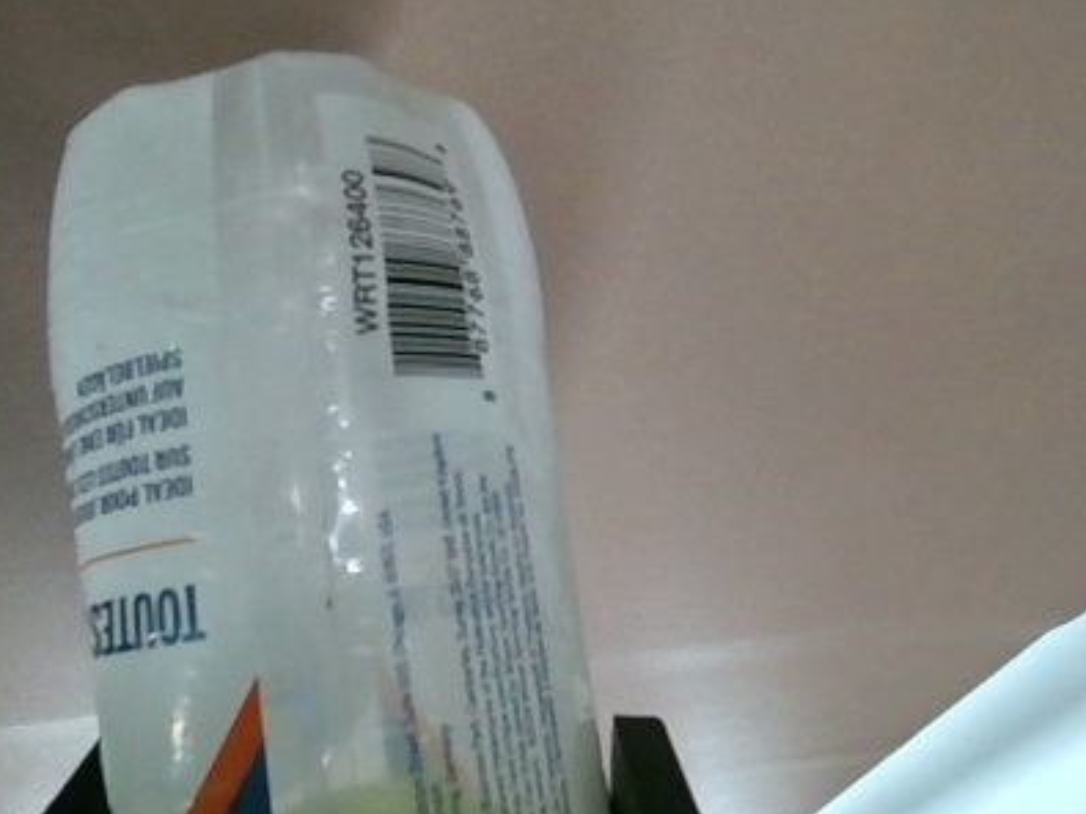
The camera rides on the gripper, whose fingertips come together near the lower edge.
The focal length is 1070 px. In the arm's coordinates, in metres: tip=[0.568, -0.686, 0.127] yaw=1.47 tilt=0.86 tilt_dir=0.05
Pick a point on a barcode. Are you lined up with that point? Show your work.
Barcode: pixel (427, 246)
Where the gripper would land if lowered straight down: (303, 203)
Gap right in the picture: about 0.016 m
Gap up in the picture: about 0.069 m (as if seen from straight overhead; perspective puts the point's pixel below the landing spot)
Picture right, in the arm's axes = (cos(yaw), sin(yaw)) = (cos(1.47), sin(1.47)) = (0.101, 0.995)
Picture up, in the arm's axes = (-sin(yaw), cos(yaw)) = (-0.995, 0.101)
Move = gap right * picture right + gap up * picture up = 0.016 * (0.101, 0.995) + 0.069 * (-0.995, 0.101) = (-0.067, 0.023) m
Goal = tip + move = (0.568, -0.686) + (-0.067, 0.023) = (0.501, -0.663) m
Length of the move = sqrt((-0.067)^2 + 0.023^2) = 0.071 m
Lined up (within 0.02 m)? 0.071 >= 0.02, so no
